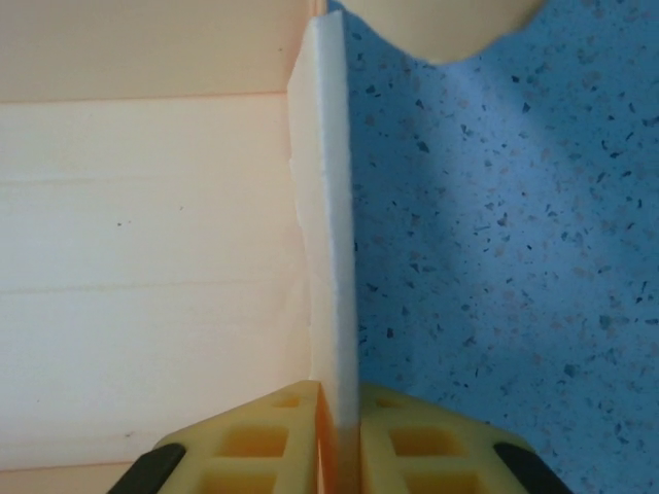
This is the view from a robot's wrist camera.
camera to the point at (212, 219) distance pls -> 10.8 cm.
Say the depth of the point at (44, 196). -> 10.5 cm.
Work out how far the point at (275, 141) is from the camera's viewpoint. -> 10.7 cm.
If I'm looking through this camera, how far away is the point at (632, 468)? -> 12.0 cm.
